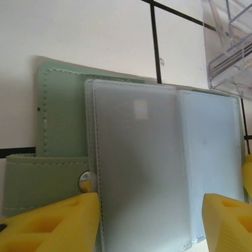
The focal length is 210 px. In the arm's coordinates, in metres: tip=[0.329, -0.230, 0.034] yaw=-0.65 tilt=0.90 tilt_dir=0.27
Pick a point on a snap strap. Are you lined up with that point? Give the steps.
Snap strap: pixel (44, 178)
Where the gripper would land if it went straight down: (134, 199)
Offset right in the picture ≈ -0.042 m
Offset up in the picture ≈ 0.011 m
Picture right, in the arm's axes = (cos(yaw), sin(yaw)) = (cos(-0.65), sin(-0.65)) = (0.796, -0.605)
Picture up, in the arm's axes = (-sin(yaw), cos(yaw)) = (0.605, 0.796)
Move = offset right × picture right + offset up × picture up = -0.042 × (0.796, -0.605) + 0.011 × (0.605, 0.796) = (-0.027, 0.034) m
Goal = tip + move = (0.329, -0.230) + (-0.027, 0.034) = (0.302, -0.196) m
Length of the move = √((-0.027)² + 0.034²) = 0.043 m
Lined up (within 0.02 m)? 0.043 ≥ 0.02, so no
